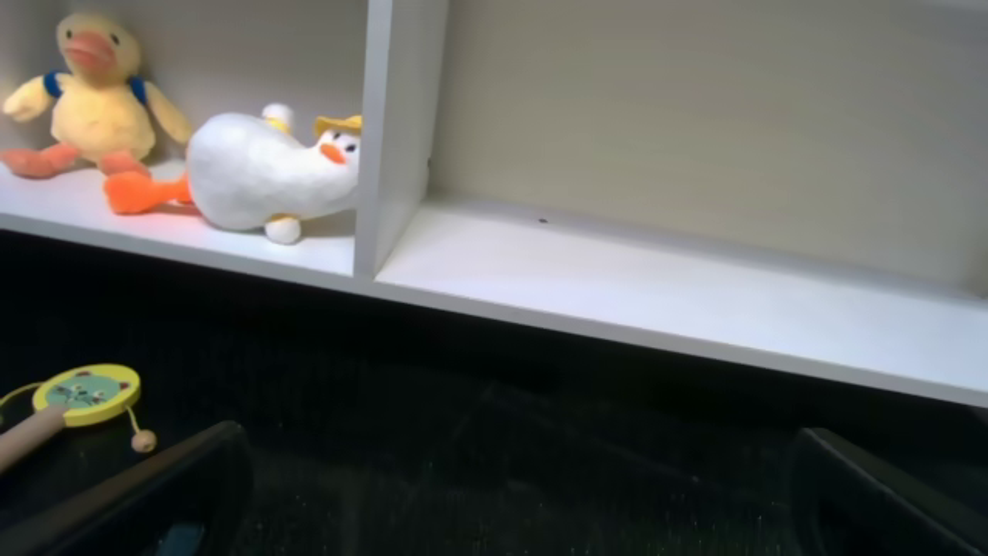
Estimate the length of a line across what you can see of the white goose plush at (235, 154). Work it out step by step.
Physical span ≈ 7.4 cm
Edges: (225, 228), (241, 114)
Apparent span = √((241 − 225)² + (228 − 114)²) = 115 px
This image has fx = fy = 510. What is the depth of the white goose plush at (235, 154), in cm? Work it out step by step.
Depth = focal length × physical span / apparent span = 510 × 7.4 / 115 = 32.8 cm
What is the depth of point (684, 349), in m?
0.318
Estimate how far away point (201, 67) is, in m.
0.421
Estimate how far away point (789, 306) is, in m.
0.388
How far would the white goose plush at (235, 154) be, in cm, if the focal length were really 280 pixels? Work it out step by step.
Depth = focal length × physical span / apparent span = 280 × 7.4 / 115 = 18.0 cm
